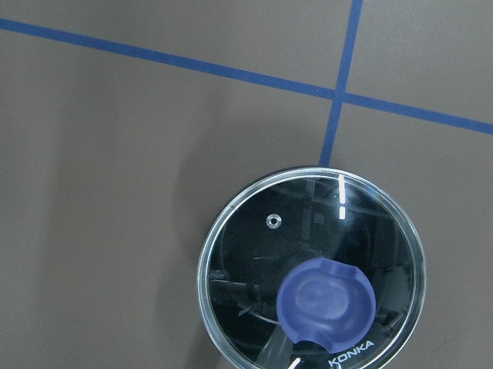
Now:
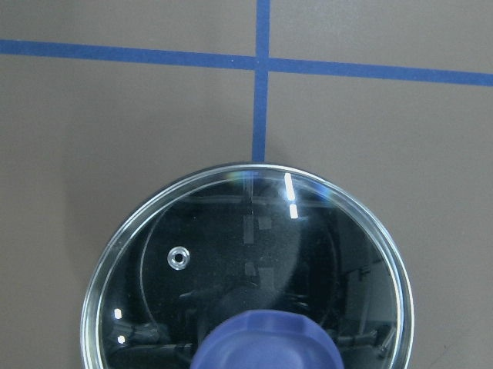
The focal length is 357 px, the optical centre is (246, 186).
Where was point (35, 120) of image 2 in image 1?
[168, 112]
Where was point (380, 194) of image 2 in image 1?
[413, 210]
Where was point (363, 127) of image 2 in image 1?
[408, 155]
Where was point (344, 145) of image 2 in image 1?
[391, 167]
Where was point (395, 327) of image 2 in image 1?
[409, 304]
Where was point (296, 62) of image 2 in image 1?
[364, 98]
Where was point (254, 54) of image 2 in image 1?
[334, 88]
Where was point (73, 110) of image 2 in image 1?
[196, 109]
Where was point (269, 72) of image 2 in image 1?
[343, 103]
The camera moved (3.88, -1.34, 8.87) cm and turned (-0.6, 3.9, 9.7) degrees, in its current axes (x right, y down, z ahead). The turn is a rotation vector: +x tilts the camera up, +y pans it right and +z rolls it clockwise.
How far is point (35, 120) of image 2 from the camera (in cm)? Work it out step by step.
In image 1: (168, 112)
Lens distortion: small
Without the rotation = (168, 112) rotated by (0.6, -3.9, -9.7) degrees = (130, 123)
Parallax in x = 130 − 35 = 95 px
Pixels from centre = 130 − 246 = -116 px
Depth = (focal length × move right − pixels from centre × move ahead) ÷ parallax = (357 × 3.88 − (-116) × 8.87) ÷ 95 = (1385.16 − (-1028.92)) ÷ 95 = 2414.08 ÷ 95 = 25.4 cm
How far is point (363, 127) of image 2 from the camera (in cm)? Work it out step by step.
In image 1: (408, 155)
Lens distortion: small
Without the rotation = (408, 155) rotated by (0.6, -3.9, -9.7) degrees = (372, 128)
Parallax in x = 372 − 363 = 9 px, too small to triangulate
Estimated depth ≈ 27.8 cm
